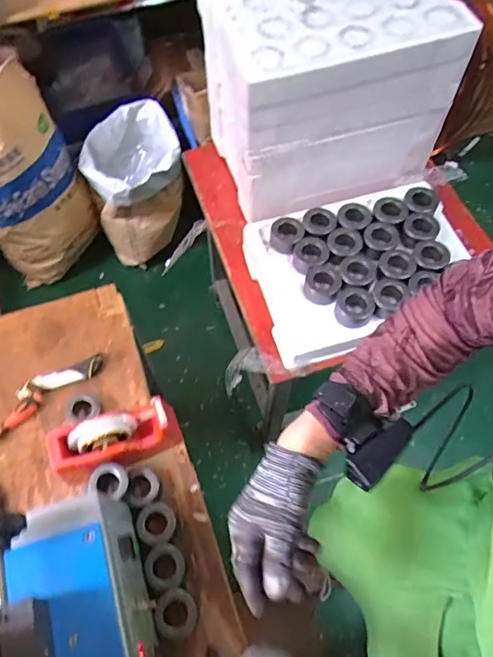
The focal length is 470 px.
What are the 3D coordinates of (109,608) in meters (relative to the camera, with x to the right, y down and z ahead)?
(-0.159, 0.326, 0.534)

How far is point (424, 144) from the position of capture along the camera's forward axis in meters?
0.938

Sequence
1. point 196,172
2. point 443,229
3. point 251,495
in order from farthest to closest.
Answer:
point 196,172 → point 443,229 → point 251,495

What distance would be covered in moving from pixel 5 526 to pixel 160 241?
1.337m

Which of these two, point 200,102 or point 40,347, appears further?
point 200,102

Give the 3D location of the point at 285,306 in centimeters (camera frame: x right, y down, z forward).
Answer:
(7.6, -4.2, 93.1)

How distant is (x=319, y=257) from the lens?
0.847 metres

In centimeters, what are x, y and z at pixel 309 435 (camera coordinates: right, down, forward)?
(5.5, 9.5, 41.9)

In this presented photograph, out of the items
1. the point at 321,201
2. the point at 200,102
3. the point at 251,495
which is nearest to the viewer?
the point at 251,495

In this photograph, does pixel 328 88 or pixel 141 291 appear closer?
pixel 328 88

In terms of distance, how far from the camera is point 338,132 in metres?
0.837

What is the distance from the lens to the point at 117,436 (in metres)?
0.722

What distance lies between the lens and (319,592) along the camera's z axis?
118.9 centimetres

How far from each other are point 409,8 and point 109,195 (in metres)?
0.995

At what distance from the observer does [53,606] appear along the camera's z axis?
520 mm

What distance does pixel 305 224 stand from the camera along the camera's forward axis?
86.8 cm

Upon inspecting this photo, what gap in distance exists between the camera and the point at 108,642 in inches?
20.29

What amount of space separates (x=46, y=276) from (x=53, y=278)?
24 mm

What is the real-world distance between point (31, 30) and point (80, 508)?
2.075 metres

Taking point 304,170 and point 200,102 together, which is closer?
point 304,170

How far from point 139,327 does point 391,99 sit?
3.494 ft

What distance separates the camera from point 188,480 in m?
0.775

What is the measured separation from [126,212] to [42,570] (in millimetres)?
1218
